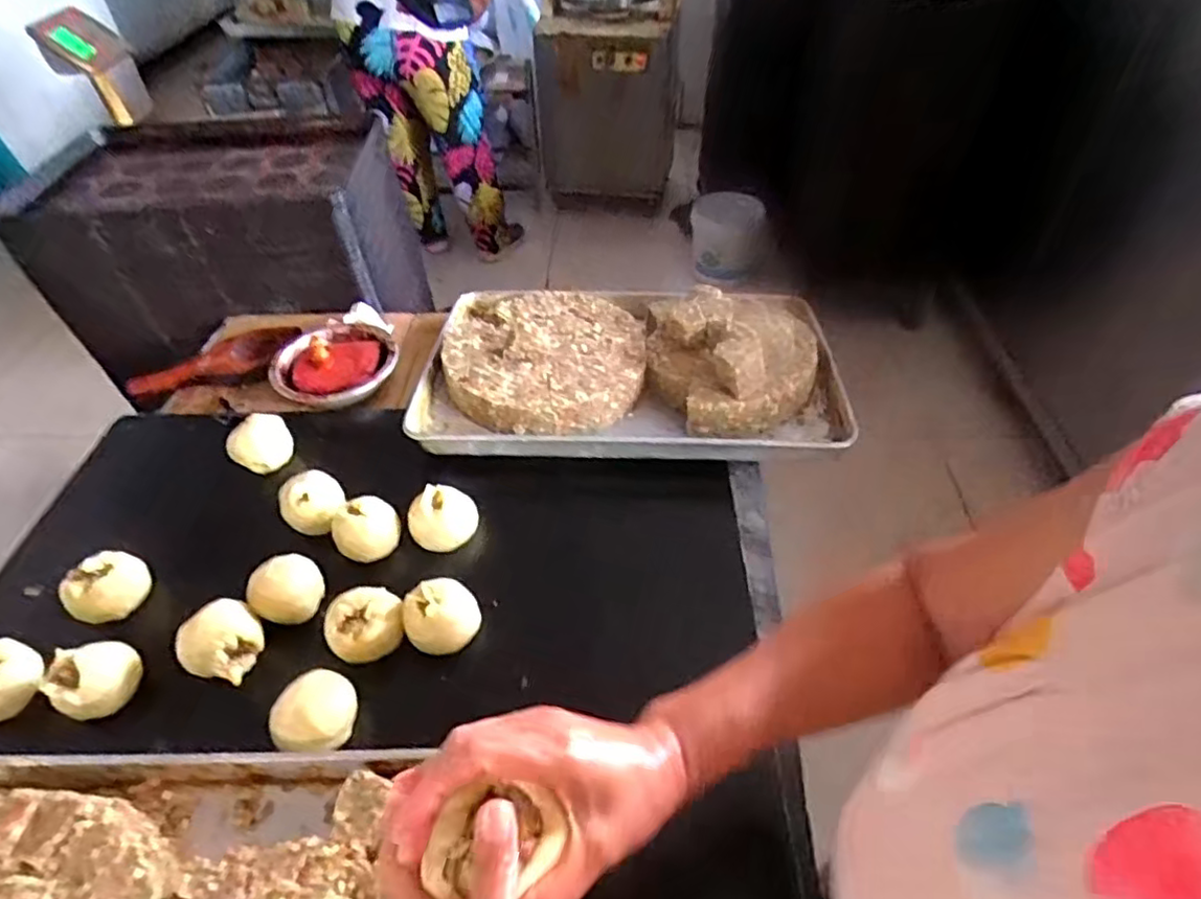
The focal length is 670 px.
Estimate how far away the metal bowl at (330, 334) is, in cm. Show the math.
Endpoints: (270, 385), (398, 346)
Real size ≈ 20.9 cm
Size in pixels = √((398 − 270)² + (385 − 346)²) = 134 px
Distance from the camera = focal length × real size / size in pixels = 670 × 20.9 / 134 = 104.5 cm
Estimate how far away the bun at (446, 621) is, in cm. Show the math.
Endpoints: (401, 616), (482, 616)
Real size ≈ 8.7 cm
Size in pixels = 482 − 401 = 81 px
Distance from the camera = focal length × real size / size in pixels = 670 × 8.7 / 81 = 72.0 cm
